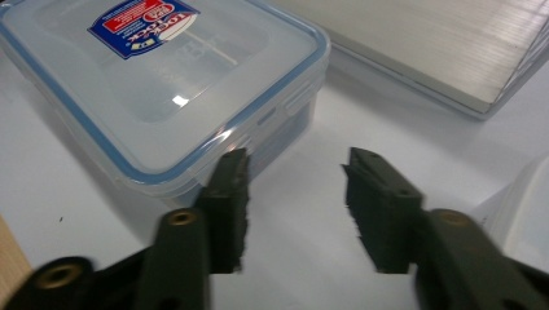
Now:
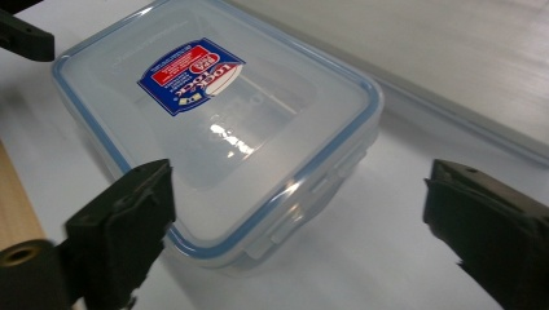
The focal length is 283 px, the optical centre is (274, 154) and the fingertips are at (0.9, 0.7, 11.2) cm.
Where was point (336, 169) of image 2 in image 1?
[284, 106]
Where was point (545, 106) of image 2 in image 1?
[478, 66]
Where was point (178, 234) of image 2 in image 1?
[126, 162]
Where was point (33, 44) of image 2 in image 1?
out of view
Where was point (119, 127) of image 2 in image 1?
[67, 70]
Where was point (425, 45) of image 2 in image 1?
[377, 13]
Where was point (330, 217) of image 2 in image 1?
[285, 167]
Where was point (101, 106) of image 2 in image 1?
[48, 52]
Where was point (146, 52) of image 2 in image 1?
[98, 2]
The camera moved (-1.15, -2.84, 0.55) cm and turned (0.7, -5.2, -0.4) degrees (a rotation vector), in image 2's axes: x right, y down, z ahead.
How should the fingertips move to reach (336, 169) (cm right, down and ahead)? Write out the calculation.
Match in image 1: (284, 106)
Lens distortion: small
Without the rotation = (284, 106) rotated by (-0.7, 5.2, 0.4) degrees = (310, 109)
Disparity in y = 109 - 169 = -60 px
Pixels from centre = 109 - 154 = -45 px
Depth = (focal length * move down - pixels from centre * move ahead) / disparity = (283 * (-2.84) - (-45) * 0.55) / (-60) = (-803.72 - (-24.75)) / (-60) = -778.97 / (-60) = 13.0 cm
Right of the camera = (x - centre x) * depth / focal length = (336 - 274) * 13.0 / 283 = 2.8 cm
Down from the camera = (y - centre y) * depth / focal length = (169 - 154) * 13.0 / 283 = 0.7 cm
From the fingertips = (right, down, depth) - fingertips = (2.8, 0.7, 13.0) - (0.9, 0.7, 11.2) = (1.9, 0.0, 1.8) cm
Is that point where the fingertips would close? no
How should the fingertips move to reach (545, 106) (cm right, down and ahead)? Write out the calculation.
Match in image 1: (478, 66)
Lens distortion: small
Without the rotation = (478, 66) rotated by (-0.7, 5.2, 0.4) degrees = (520, 65)
Disparity in y = 65 - 106 = -41 px
Pixels from centre = 65 - 154 = -89 px
Depth = (focal length * move down - pixels from centre * move ahead) / disparity = (283 * (-2.84) - (-89) * 0.55) / (-41) = (-803.72 - (-48.95)) / (-41) = -754.77 / (-41) = 18.4 cm
Right of the camera ~ 17.9 cm
Down from the camera ~ -3.2 cm
From the fingertips = (right, down, depth) - fingertips = (17.9, -3.2, 18.4) - (0.9, 0.7, 11.2) = (17.0, -3.9, 7.2) cm
Is that point where the fingertips would close? no
